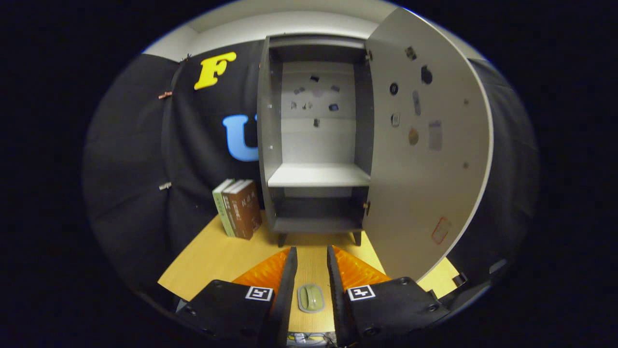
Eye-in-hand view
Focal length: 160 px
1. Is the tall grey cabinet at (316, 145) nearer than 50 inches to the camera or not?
yes
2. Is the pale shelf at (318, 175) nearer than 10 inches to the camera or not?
no
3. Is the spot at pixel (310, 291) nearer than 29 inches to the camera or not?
yes
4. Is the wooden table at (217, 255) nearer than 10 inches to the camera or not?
no
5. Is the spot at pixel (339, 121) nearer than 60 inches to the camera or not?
yes
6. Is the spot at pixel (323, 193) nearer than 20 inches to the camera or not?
no
